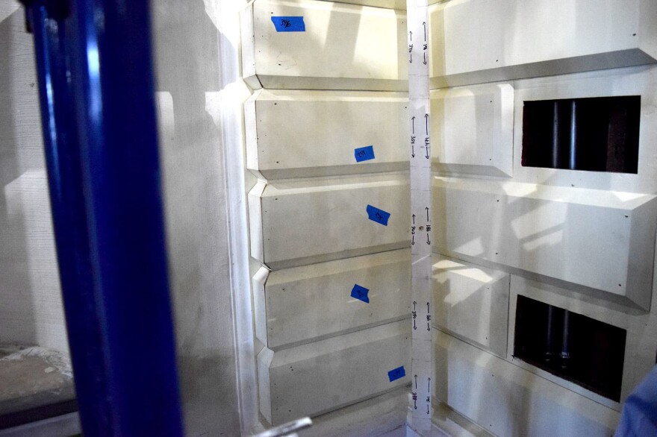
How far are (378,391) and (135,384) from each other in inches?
62.5

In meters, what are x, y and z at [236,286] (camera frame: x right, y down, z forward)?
(-0.35, 0.26, 1.79)

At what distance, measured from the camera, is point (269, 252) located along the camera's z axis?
1.71 metres

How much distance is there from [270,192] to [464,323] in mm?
900

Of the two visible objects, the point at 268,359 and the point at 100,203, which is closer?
the point at 100,203

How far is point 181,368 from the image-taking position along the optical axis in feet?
5.62

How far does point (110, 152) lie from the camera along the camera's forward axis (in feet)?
1.77

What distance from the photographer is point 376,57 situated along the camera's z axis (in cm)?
183

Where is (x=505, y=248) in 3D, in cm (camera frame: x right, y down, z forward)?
(61, 10, 163)

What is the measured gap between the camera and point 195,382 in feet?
5.74

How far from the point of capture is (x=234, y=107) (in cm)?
169

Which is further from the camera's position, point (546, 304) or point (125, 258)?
point (546, 304)

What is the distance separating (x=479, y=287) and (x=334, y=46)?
1041mm

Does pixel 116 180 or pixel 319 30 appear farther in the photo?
pixel 319 30

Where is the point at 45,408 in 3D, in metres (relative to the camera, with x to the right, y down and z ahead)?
(-0.93, 0.63, 1.55)

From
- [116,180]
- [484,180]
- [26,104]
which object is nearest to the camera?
[116,180]

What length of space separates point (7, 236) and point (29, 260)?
0.10 m

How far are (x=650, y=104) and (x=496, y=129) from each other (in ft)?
1.58

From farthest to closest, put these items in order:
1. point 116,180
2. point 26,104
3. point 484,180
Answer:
1. point 484,180
2. point 26,104
3. point 116,180

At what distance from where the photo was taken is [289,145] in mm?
1689

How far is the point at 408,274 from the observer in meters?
2.03

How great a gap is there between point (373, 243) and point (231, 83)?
0.83 metres

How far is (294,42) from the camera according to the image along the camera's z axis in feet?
5.42
